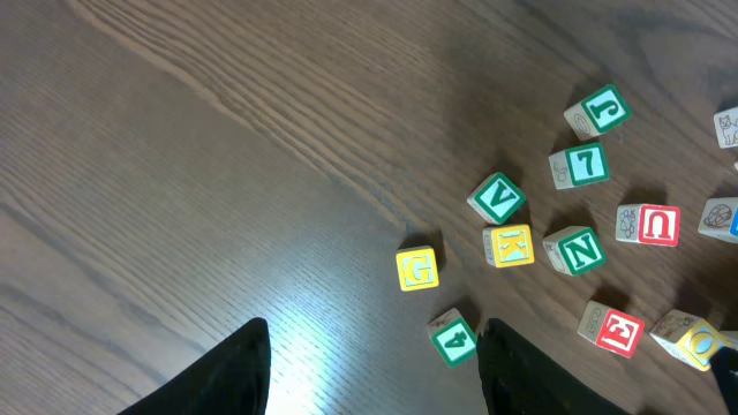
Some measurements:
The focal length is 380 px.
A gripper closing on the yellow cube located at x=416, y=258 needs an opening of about 3.1 cm.
